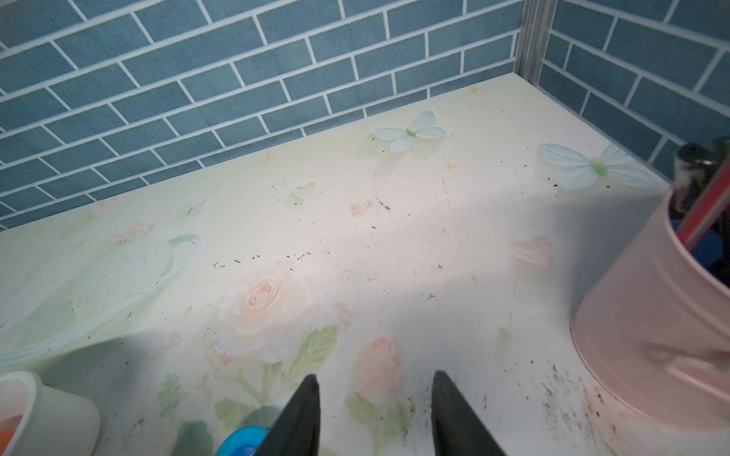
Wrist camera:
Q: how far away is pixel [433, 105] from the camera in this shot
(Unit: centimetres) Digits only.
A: 45.6
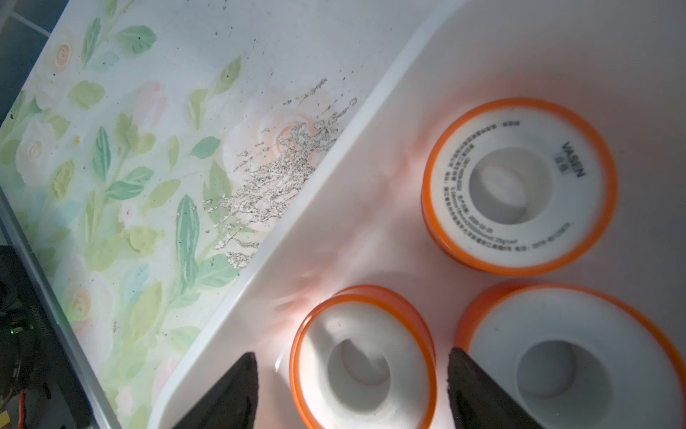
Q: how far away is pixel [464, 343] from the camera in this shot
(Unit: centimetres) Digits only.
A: 10.7
